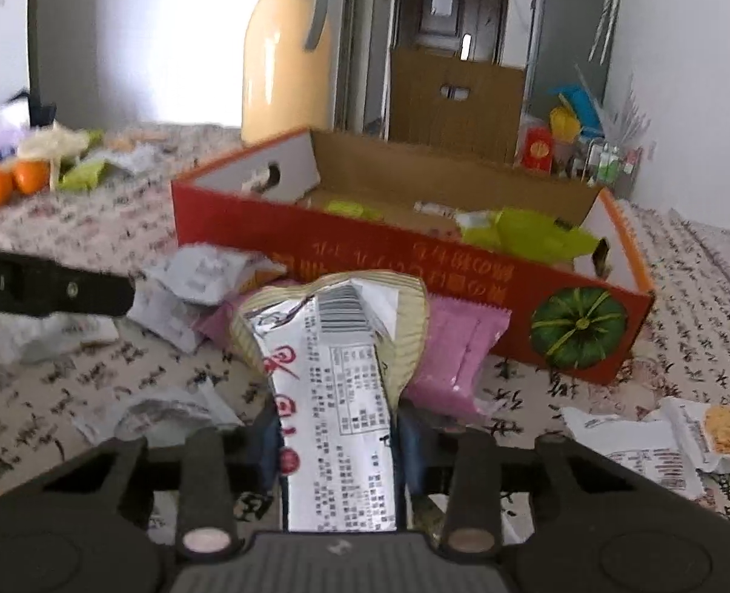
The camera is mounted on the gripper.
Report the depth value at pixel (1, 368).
roughly 20.8 cm
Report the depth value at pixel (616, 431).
roughly 19.2 cm
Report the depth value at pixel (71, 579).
roughly 3.9 cm
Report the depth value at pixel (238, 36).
roughly 257.1 cm
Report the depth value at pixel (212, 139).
roughly 68.0 cm
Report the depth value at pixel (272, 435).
roughly 10.2 cm
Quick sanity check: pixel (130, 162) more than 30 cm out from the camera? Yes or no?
yes
